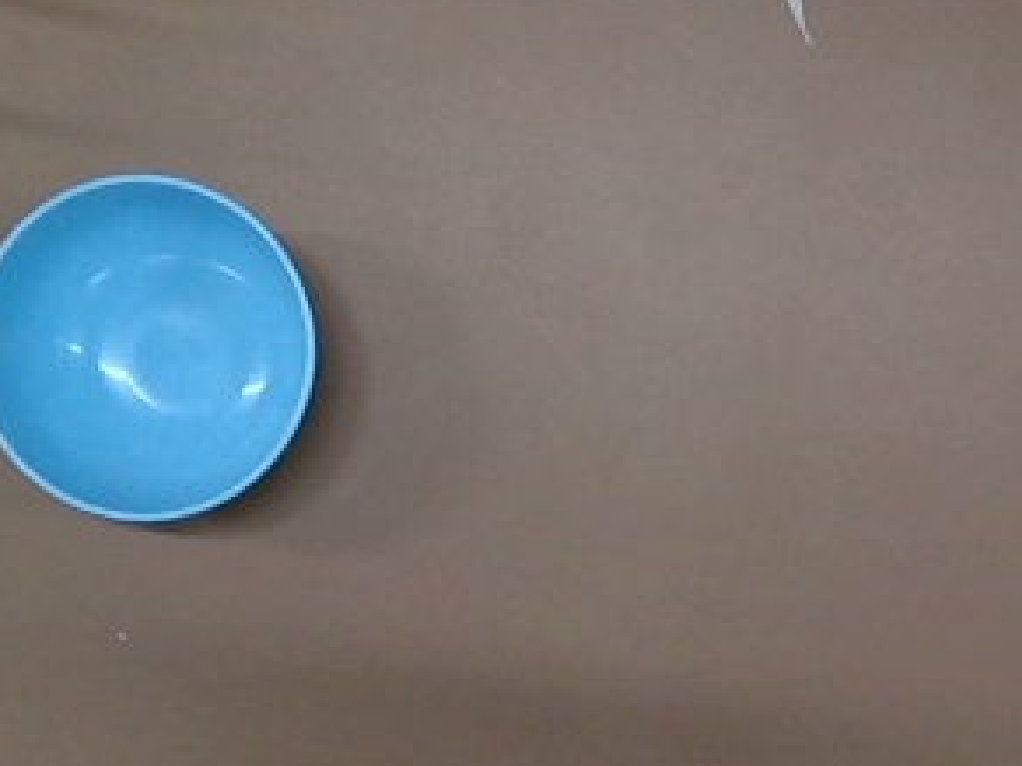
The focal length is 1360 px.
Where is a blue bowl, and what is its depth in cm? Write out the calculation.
Position in the image: (141, 334)
Edge pixels: (141, 176), (141, 519)
Size in pixels = 519 - 176 = 343 px
Actual size ≈ 13.4 cm
Depth = focal length · actual size / size in pixels = 1360 · 13.4 / 343 = 53.1 cm
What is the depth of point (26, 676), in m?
0.576
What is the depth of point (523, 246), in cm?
57.4
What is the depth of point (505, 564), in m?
0.577
